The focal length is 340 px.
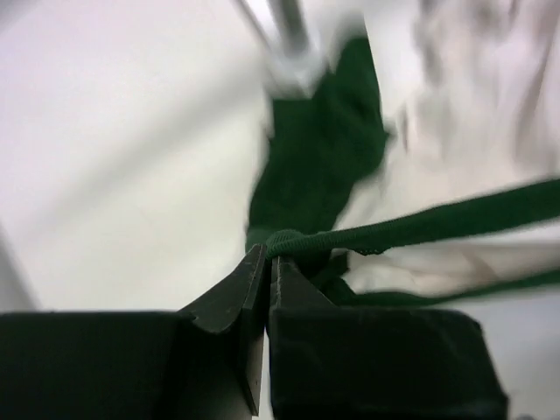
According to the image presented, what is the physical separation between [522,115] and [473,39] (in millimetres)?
78

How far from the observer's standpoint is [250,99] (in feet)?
1.201

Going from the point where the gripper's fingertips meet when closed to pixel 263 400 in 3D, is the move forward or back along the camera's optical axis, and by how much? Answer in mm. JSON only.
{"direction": "back", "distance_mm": 75}

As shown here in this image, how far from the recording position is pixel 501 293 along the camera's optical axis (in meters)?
0.317

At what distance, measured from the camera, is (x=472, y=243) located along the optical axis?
1.000 feet

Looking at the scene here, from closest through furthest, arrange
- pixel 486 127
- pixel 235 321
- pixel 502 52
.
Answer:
pixel 235 321
pixel 502 52
pixel 486 127

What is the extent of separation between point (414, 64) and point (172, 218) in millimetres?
299

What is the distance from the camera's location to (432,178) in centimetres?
32.9

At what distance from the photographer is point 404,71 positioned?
335 millimetres

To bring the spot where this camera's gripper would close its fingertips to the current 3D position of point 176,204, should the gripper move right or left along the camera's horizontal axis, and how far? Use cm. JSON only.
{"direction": "left", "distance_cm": 11.3}

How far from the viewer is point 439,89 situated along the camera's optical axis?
327 millimetres

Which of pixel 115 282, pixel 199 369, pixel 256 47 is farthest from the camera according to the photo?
pixel 115 282

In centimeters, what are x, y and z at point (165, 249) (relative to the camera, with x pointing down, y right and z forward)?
(4.0, -13.2, 38.5)

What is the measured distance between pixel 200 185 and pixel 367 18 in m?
0.244

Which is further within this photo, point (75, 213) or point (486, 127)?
point (75, 213)

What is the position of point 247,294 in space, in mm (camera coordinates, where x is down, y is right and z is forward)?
(21, -9, 90)

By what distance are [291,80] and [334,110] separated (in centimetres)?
5.1

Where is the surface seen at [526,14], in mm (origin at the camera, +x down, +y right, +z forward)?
(-158, 192, 266)

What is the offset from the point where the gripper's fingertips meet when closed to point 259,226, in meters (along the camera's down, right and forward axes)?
(-0.005, -0.018, 0.205)

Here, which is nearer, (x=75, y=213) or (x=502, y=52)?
(x=502, y=52)

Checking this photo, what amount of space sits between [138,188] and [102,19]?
0.208 m

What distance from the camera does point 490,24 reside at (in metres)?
0.281

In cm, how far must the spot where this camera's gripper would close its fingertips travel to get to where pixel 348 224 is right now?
19.7

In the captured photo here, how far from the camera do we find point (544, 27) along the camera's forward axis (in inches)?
10.26

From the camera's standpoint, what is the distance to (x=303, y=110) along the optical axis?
34.4 centimetres

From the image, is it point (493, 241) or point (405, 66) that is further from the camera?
point (405, 66)

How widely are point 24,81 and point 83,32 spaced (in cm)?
10.1
